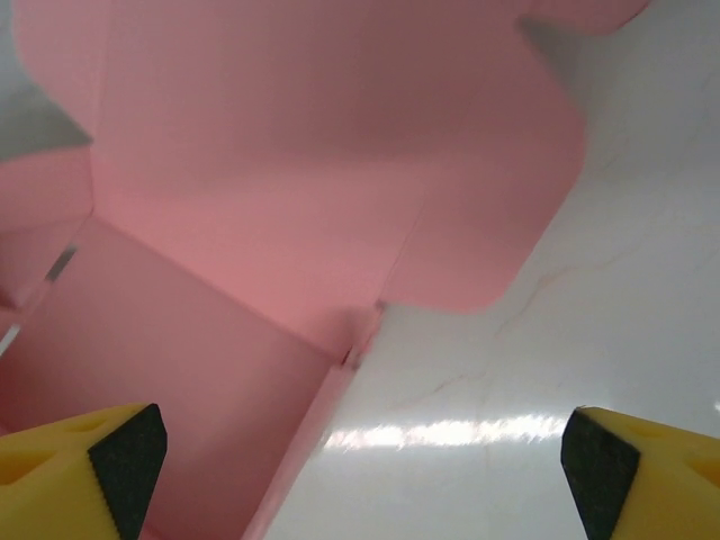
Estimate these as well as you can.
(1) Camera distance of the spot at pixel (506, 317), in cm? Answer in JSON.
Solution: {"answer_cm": 16.9}
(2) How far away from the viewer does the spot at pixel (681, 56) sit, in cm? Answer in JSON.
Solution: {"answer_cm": 13.9}
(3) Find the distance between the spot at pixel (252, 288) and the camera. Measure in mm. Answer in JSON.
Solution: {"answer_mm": 195}
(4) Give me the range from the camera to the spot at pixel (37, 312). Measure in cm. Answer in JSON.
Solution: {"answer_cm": 20.3}
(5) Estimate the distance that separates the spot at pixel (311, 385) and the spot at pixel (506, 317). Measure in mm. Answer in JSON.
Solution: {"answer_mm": 89}
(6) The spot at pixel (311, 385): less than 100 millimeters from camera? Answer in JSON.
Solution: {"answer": false}
